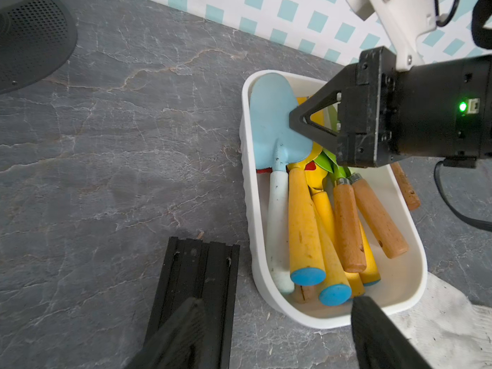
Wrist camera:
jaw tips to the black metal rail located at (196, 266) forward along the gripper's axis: 8 cm.
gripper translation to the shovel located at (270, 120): 0 cm left, then 3 cm up, then 17 cm forward.
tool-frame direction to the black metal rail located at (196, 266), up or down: Down.
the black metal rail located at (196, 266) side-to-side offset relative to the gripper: 6 cm left.
